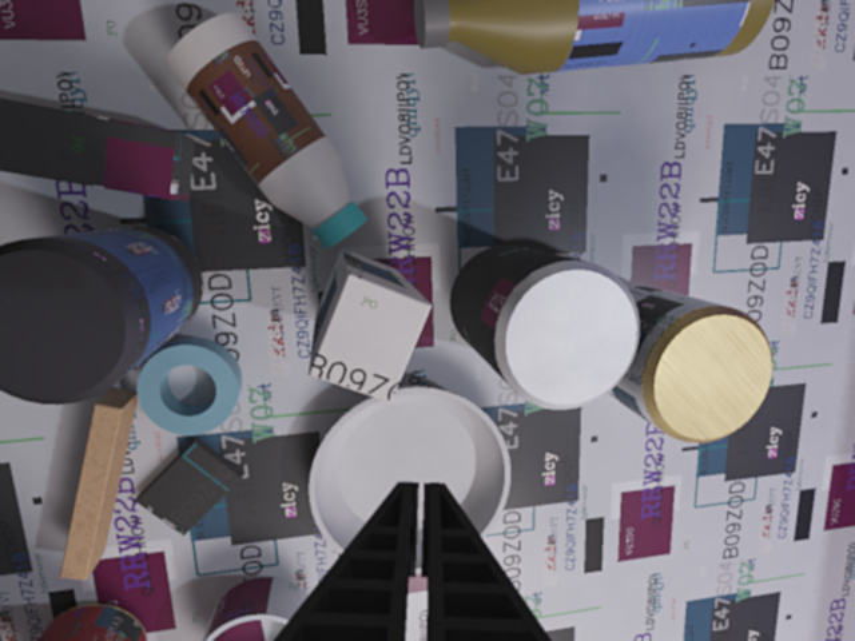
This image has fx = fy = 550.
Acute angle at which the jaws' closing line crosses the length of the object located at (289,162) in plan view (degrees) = 53
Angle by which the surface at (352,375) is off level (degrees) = 0
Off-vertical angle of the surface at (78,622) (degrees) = 0
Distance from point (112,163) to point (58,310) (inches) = 4.1
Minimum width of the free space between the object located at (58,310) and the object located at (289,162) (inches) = 2.2
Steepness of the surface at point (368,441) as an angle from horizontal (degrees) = 0
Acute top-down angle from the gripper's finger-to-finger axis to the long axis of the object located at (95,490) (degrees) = 75
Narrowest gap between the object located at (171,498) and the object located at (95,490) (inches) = 0.5
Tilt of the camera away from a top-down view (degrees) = 16
